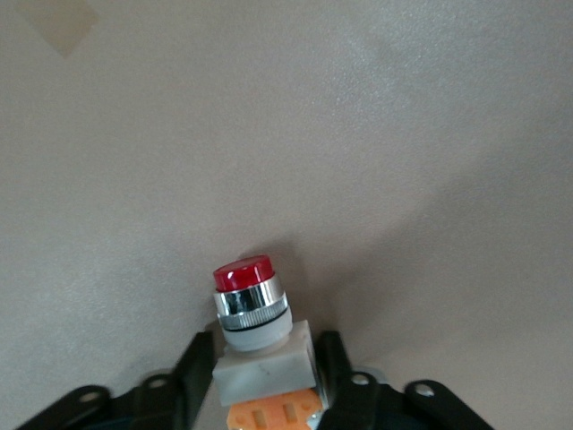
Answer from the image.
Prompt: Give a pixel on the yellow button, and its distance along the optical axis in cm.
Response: This image doesn't seem to have a yellow button in it.

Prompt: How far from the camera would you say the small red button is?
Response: Roughly 12.6 cm.

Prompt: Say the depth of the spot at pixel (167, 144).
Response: It's roughly 14.6 cm from the lens.

